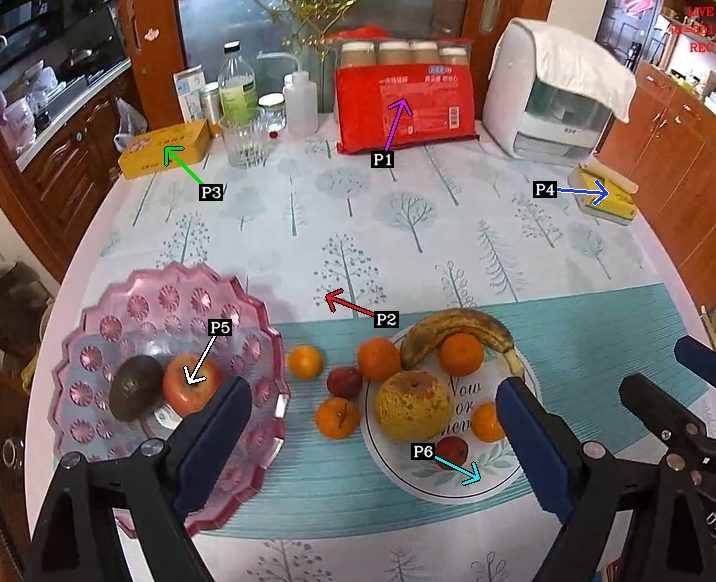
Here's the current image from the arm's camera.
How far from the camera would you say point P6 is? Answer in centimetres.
~27.0 centimeters
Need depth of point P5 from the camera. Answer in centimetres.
~25.6 centimeters
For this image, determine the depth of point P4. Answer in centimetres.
~47.0 centimeters
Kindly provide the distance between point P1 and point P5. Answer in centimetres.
~52.5 centimeters
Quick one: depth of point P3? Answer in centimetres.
~49.9 centimeters
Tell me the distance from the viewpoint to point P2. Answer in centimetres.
~38.4 centimeters
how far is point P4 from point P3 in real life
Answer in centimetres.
~83.7 centimeters
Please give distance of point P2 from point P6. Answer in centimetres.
~26.2 centimeters
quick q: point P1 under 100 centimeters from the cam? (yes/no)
yes
